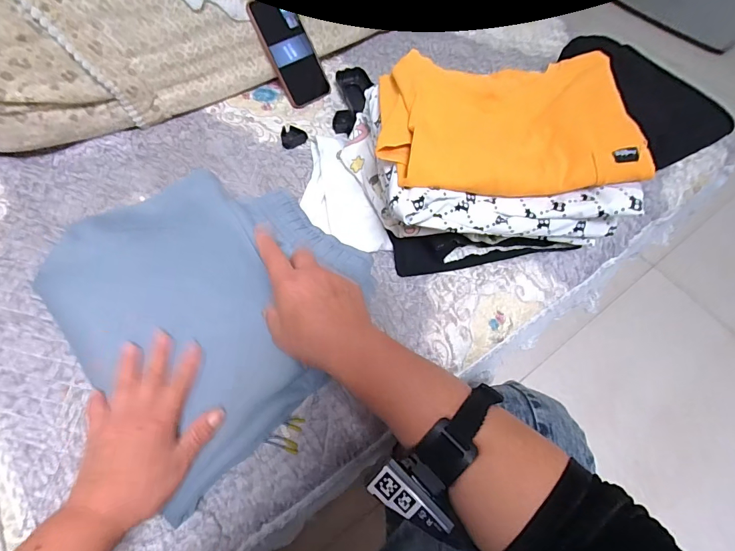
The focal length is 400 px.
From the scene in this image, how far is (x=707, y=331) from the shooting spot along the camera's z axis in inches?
30.96

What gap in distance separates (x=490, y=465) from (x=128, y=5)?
2.185ft

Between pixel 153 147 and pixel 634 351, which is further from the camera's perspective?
pixel 634 351

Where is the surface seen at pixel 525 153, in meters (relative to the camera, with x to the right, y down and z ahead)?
(0.173, -0.133, 0.435)

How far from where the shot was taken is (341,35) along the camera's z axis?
668 millimetres

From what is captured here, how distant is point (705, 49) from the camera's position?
4.268ft

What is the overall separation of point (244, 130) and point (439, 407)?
1.679 feet

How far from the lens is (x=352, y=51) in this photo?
710 millimetres

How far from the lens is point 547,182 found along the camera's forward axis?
1.364ft

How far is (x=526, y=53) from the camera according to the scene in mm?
702

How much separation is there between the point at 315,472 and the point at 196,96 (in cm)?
55.9

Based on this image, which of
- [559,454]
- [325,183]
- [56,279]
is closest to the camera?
[559,454]

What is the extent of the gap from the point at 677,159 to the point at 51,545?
0.805 meters

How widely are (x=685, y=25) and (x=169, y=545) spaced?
6.156 ft

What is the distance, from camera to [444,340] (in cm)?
45.7

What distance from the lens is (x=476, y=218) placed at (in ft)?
1.393

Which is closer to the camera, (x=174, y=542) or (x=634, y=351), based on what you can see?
(x=174, y=542)

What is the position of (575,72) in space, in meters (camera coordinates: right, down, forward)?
(0.252, -0.245, 0.482)

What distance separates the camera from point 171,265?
16.80 inches

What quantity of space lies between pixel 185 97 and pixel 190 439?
500mm

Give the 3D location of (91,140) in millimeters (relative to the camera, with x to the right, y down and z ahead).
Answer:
(-407, -199, 588)

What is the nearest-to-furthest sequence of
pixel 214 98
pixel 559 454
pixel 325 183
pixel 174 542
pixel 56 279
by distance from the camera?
pixel 559 454 < pixel 174 542 < pixel 56 279 < pixel 325 183 < pixel 214 98
